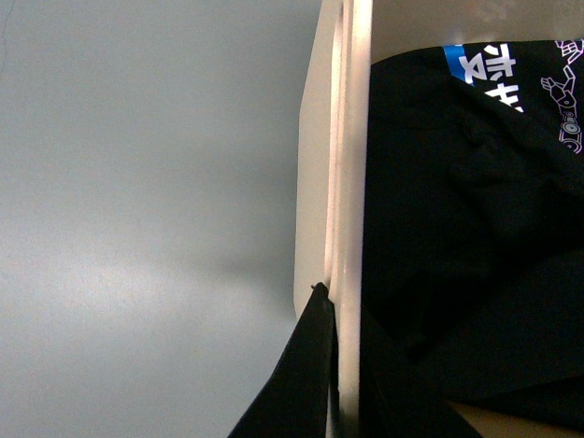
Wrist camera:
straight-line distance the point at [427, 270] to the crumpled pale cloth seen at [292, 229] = not in this picture
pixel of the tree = not visible
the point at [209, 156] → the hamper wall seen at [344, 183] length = 24.1 cm
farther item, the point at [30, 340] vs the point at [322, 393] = the point at [30, 340]
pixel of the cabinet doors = cabinet doors not found
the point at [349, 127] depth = 7.1 cm
